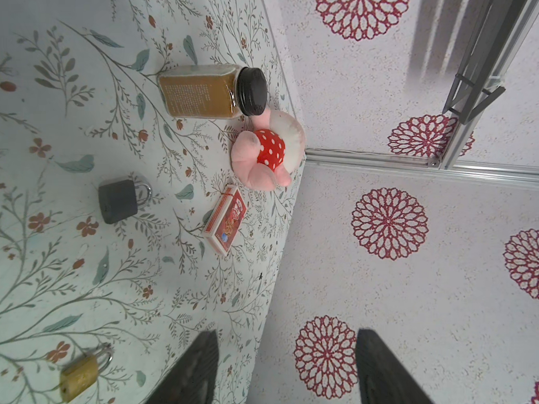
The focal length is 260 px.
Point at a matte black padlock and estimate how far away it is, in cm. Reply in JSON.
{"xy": [122, 196], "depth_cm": 24.1}
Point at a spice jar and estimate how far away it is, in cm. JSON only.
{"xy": [214, 92], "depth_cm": 25.5}
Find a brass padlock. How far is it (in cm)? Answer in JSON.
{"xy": [78, 376], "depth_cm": 22.2}
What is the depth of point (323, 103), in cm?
71.1
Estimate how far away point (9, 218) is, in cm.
17.5
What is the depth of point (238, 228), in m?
0.44
